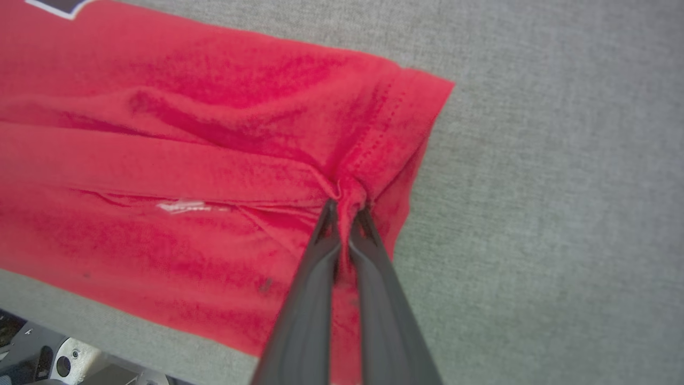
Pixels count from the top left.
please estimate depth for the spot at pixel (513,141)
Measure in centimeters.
10.5cm

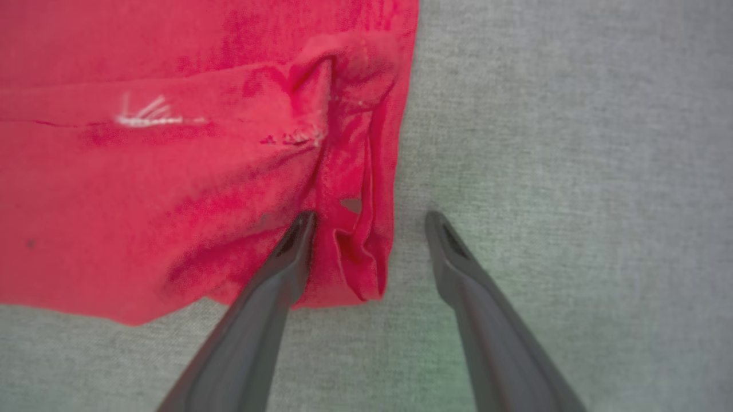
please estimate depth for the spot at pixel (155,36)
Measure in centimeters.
9.0cm

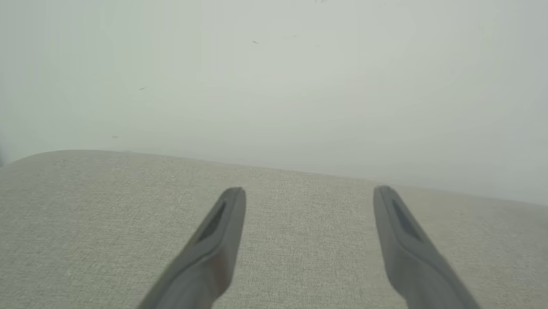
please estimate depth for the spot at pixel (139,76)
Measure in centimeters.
67.1cm

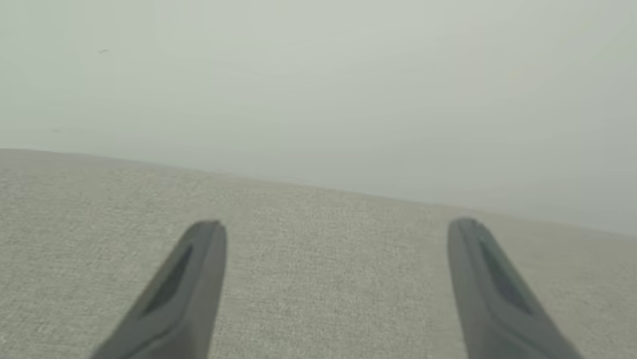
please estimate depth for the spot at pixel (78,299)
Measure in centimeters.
32.6cm

